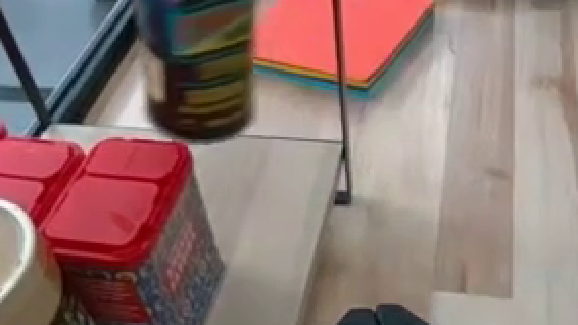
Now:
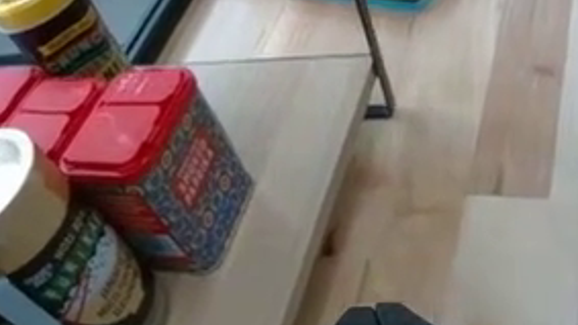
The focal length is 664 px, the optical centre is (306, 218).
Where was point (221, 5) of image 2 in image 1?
hidden
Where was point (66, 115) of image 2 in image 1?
[39, 182]
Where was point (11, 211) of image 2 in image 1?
[9, 301]
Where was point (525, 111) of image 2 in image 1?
[481, 210]
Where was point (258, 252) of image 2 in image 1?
out of view
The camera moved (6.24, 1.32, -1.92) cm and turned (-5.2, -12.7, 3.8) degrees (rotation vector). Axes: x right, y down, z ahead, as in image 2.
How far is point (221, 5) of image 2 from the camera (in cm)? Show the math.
Match in image 1: hidden, so can't triangulate
Depth ≈ 56.6 cm
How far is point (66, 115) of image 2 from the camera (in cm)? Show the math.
Match in image 1: (39, 182)
Lens distortion: small
With the camera's turn undone = (39, 182) rotated by (5.2, 12.7, -3.8) degrees = (193, 137)
Disparity in x = 193 - 66 = 127 px
Pixels from centre = 193 - 306 = -113 px
Depth = (focal length * move right - pixels from centre * move ahead) / disparity = (664 * 6.24 - (-113) * (-1.92)) / 127 = (4143.36 - 216.96) / 127 = 3926.4 / 127 = 30.9 cm
